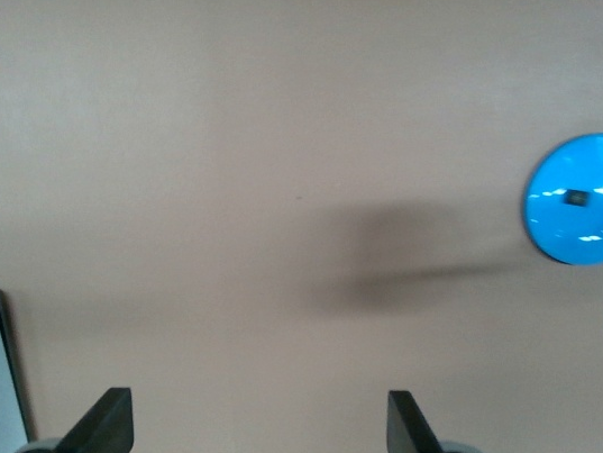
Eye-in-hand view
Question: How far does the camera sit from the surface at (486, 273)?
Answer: Estimated at 0.481 m.

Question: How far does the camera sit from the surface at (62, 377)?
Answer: Estimated at 0.475 m.

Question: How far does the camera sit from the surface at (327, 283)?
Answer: Estimated at 0.473 m.

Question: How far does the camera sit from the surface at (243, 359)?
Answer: Estimated at 0.484 m.

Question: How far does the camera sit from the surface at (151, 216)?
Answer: Estimated at 0.448 m.

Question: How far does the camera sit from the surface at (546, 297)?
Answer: Estimated at 0.491 m.

